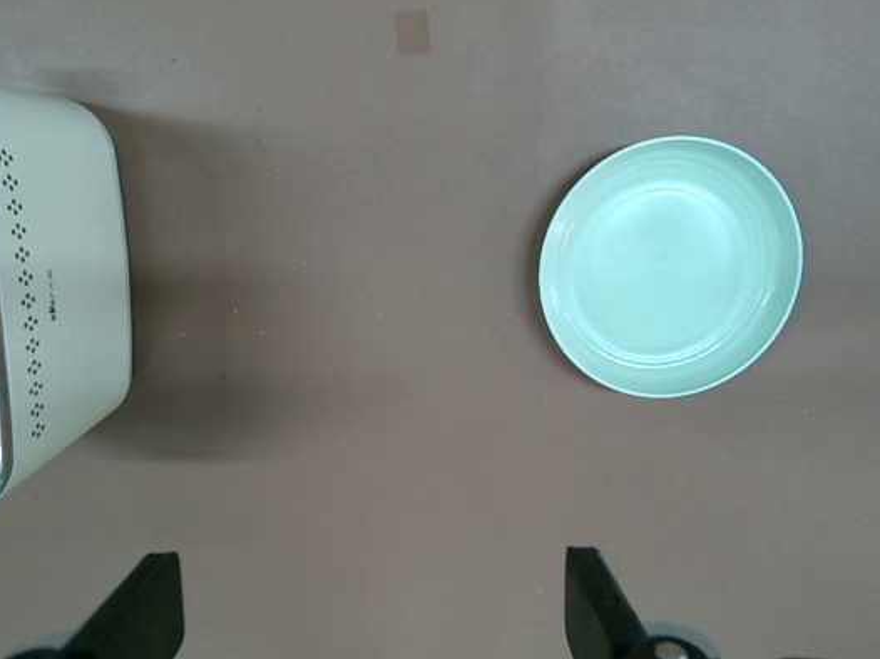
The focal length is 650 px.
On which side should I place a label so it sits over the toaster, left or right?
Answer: left
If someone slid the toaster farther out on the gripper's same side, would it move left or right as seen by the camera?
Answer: left
